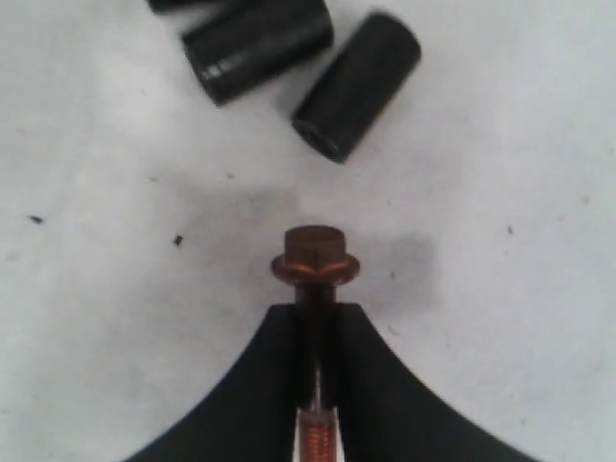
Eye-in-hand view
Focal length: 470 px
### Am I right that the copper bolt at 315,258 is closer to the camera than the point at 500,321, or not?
Yes

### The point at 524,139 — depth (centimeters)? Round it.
The camera is 17 centimeters from the point at 524,139.

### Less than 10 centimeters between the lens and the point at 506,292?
No

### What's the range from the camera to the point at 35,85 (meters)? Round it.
Around 0.14 meters.

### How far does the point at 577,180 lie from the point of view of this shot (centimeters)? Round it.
It's roughly 18 centimeters from the lens.

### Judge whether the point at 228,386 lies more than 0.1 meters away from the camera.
No

